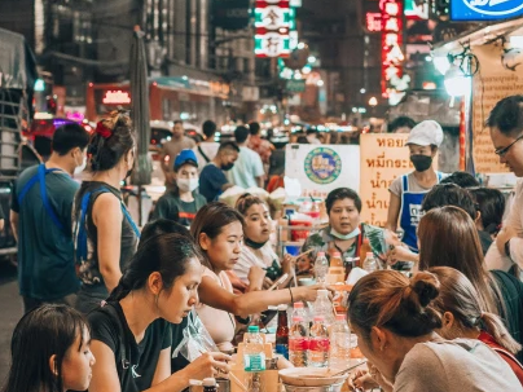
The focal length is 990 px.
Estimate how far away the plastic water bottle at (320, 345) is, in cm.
553.1
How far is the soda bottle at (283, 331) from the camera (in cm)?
621.5
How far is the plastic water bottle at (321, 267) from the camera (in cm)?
764.8
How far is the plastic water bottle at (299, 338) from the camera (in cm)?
565.2
